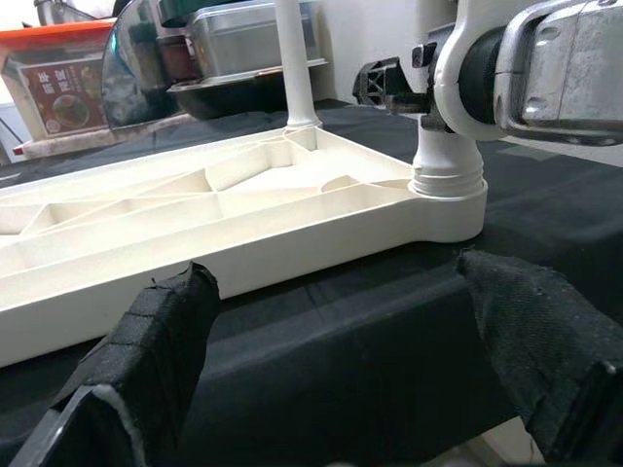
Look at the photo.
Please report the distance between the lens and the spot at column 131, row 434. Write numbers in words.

Six centimetres

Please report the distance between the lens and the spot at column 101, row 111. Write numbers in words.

One hundred fourteen centimetres

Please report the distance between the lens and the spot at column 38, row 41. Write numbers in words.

One hundred three centimetres

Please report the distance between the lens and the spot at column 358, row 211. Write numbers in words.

Twenty-six centimetres

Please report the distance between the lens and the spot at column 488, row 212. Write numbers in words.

Thirty-two centimetres

